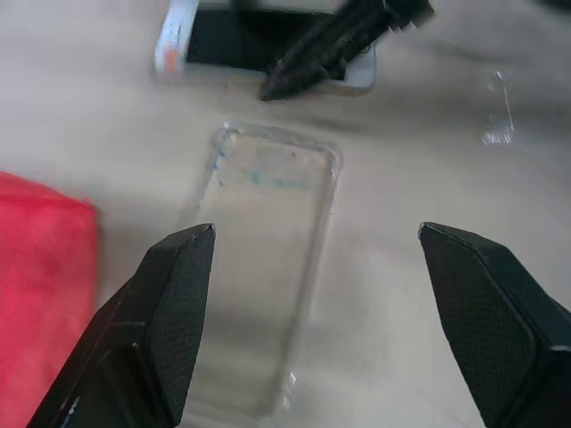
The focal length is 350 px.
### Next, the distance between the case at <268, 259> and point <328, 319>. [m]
approx. 0.035 meters

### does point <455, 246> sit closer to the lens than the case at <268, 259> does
yes

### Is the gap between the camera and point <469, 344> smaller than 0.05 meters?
no

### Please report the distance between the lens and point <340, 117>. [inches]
approx. 7.0 inches

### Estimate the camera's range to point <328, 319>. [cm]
approx. 14.0 centimeters

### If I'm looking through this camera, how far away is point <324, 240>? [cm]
approx. 15.3 centimeters

